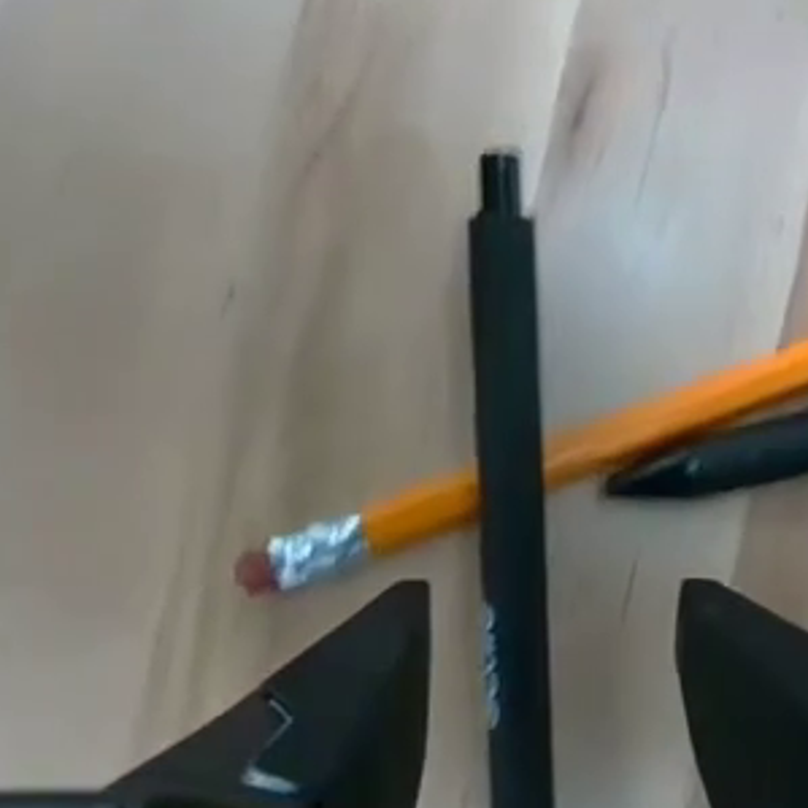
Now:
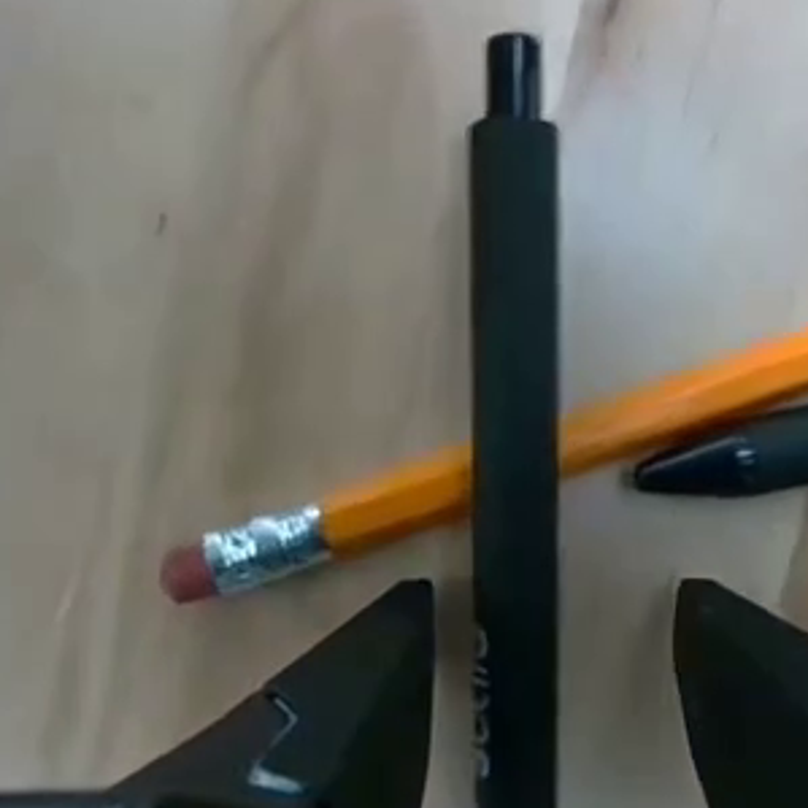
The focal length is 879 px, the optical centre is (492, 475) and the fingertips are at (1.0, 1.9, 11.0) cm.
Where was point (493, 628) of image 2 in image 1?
[498, 608]
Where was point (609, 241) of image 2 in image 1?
[581, 299]
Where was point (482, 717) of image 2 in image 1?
[492, 675]
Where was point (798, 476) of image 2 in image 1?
[741, 483]
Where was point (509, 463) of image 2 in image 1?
[505, 483]
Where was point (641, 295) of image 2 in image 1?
[609, 341]
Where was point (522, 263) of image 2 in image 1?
[512, 320]
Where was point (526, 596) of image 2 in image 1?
[521, 590]
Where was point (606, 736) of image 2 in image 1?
[592, 699]
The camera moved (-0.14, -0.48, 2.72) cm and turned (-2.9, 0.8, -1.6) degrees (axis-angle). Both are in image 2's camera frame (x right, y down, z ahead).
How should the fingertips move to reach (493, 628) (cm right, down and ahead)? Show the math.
In image 1: (498, 608)
Lens distortion: small
Without the rotation = (498, 608) rotated by (2.9, -0.8, 1.6) degrees = (483, 563)
Disparity in y = 563 - 628 = -65 px
Pixels from centre = 563 - 475 = 88 px
Depth = (focal length * move down - pixels from centre * move ahead) / disparity = (879 * (-0.48) - 88 * 2.72) / (-65) = (-421.92 - 239.36) / (-65) = -661.28 / (-65) = 10.2 cm
Right of the camera = (x - centre x) * depth / focal length = (493 - 492) * 10.2 / 879 = 0.0 cm
Down from the camera = (y - centre y) * depth / focal length = (628 - 475) * 10.2 / 879 = 1.8 cm
Offset = (right, down, depth) - fingertips = (0.0, 1.8, 10.2) - (1.0, 1.9, 11.0) = (-1.0, -0.1, -0.8) cm
If I closed now, would that point be between the fingertips? yes
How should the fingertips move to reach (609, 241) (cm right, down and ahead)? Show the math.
In image 1: (581, 299)
Lens distortion: small
Without the rotation = (581, 299) rotated by (2.9, -0.8, 1.6) degrees = (575, 255)
Disparity in x = 575 - 609 = -34 px
Pixels from centre = 575 - 492 = 83 px
Depth = (focal length * move right - pixels from centre * move ahead) / disparity = (879 * (-0.14) - 83 * 2.72) / (-34) = (-123.06 - 225.76) / (-34) = -348.82 / (-34) = 10.3 cm
Right of the camera = (x - centre x) * depth / focal length = (609 - 492) * 10.3 / 879 = 1.4 cm
Down from the camera = (y - centre y) * depth / focal length = (241 - 475) * 10.3 / 879 = -2.7 cm
Offset = (right, down, depth) - fingertips = (1.4, -2.7, 10.3) - (1.0, 1.9, 11.0) = (0.4, -4.6, -0.7) cm
If I closed now, would that point be between the fingertips? no
